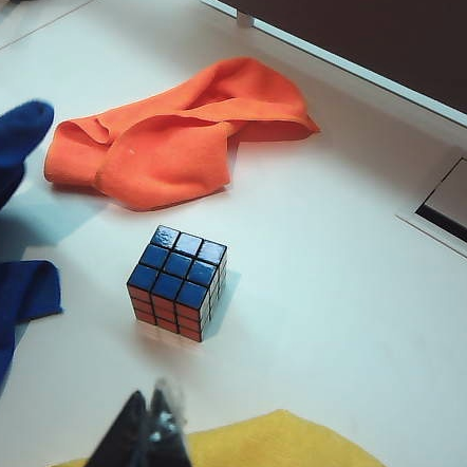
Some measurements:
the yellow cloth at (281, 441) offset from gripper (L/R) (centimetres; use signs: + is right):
6.0
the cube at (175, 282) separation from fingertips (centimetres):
24.8
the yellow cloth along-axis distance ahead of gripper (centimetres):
11.9
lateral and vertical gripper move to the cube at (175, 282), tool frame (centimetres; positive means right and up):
-0.9, -14.0
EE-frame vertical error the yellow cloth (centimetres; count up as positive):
-19.3
